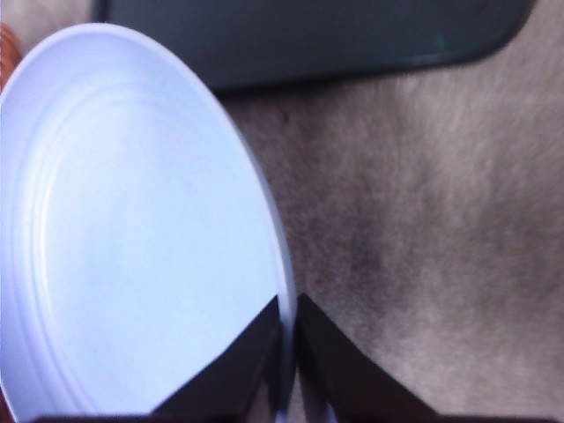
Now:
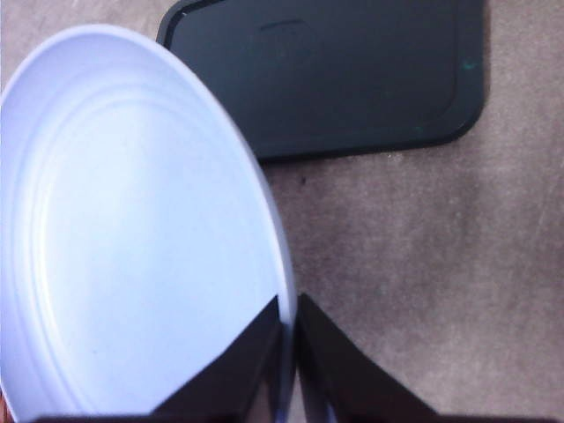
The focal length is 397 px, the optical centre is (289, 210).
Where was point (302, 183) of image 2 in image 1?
[285, 121]
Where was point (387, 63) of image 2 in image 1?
out of view
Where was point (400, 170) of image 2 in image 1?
[412, 102]
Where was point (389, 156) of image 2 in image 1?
[397, 83]
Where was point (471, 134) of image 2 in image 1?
[512, 47]
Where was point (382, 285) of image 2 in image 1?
[383, 253]
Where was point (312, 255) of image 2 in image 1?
[297, 213]
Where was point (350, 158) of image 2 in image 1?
[346, 86]
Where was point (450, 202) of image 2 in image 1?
[479, 145]
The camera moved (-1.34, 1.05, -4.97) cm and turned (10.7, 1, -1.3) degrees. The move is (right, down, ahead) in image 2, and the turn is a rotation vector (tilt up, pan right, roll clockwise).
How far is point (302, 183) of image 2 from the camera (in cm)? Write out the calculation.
In image 1: (285, 121)
Lens distortion: small
Without the rotation = (285, 121) rotated by (-10.7, -1, 1.3) degrees = (279, 196)
Shift in x = 279 - 302 = -23 px
Pixels from centre = 279 - 289 = -10 px
Depth = (focal length * move right - pixels from centre * move ahead) / shift = (397 * (-1.34) - (-10) * (-4.97)) / (-23) = (-531.98 - 49.7) / (-23) = -581.68 / (-23) = 25.3 cm
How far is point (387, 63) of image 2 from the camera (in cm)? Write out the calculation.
In image 1: out of view, so can't triangulate
Depth ~ 24.1 cm
